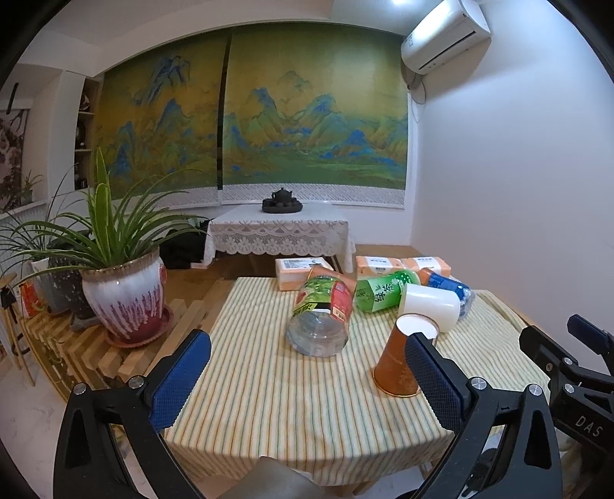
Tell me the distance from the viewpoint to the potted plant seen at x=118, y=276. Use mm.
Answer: 251 millimetres
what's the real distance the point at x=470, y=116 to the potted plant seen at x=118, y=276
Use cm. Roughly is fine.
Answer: 164 centimetres
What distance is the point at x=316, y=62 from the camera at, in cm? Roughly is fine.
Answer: 138 centimetres
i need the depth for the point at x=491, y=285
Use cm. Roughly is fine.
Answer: 94 centimetres
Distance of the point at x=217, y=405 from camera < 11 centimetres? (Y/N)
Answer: N
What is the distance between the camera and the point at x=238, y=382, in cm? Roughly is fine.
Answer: 25 centimetres
